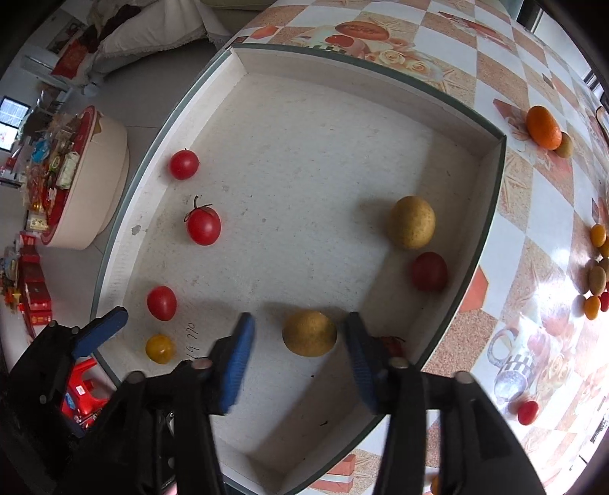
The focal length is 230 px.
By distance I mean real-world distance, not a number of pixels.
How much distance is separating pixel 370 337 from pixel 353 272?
43 mm

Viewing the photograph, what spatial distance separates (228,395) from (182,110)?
0.594ft

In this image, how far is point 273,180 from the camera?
14.1 cm

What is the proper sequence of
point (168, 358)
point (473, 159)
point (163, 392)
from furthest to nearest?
1. point (168, 358)
2. point (473, 159)
3. point (163, 392)

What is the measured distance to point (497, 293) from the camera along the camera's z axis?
11.1 centimetres

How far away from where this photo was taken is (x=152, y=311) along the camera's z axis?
0.13 metres

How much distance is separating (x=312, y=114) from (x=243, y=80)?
0.08 metres

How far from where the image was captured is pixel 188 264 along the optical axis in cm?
15.1

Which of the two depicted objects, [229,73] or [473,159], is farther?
[229,73]

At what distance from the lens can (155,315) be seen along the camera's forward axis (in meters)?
0.14

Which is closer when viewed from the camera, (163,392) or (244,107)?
(163,392)

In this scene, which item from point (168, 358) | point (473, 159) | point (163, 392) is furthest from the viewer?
point (168, 358)

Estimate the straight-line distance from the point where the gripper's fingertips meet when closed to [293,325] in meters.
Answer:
0.01

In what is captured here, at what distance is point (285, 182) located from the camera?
13.9 centimetres

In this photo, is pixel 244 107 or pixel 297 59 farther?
pixel 244 107

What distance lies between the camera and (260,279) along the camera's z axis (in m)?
0.14

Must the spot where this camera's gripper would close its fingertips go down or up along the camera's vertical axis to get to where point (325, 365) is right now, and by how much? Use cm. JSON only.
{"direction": "down", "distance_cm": 2.6}

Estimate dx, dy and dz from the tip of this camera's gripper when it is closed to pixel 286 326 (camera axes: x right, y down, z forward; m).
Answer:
(-0.008, -0.002, -0.010)

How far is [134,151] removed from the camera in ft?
3.11

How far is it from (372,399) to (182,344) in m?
0.14

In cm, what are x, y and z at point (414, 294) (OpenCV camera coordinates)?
(6.5, 2.0, 12.1)

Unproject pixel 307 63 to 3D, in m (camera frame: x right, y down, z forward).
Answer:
(0.006, -0.138, 0.122)

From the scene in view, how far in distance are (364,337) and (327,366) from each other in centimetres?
4.7

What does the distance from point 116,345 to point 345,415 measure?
21.0 cm

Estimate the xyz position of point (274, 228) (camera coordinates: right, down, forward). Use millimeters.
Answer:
(-14, -19, 139)

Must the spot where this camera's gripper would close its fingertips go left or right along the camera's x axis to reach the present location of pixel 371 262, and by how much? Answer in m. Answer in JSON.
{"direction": "right", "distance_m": 0.039}

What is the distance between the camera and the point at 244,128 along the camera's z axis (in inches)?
5.89
